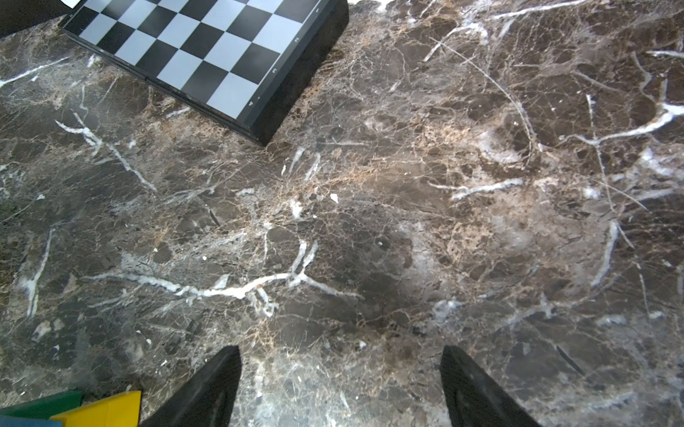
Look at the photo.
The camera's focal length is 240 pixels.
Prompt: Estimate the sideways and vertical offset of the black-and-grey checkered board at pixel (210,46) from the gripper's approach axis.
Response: 11 centimeters to the left, then 12 centimeters up.

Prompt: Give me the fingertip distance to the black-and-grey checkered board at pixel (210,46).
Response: ~25 centimeters.

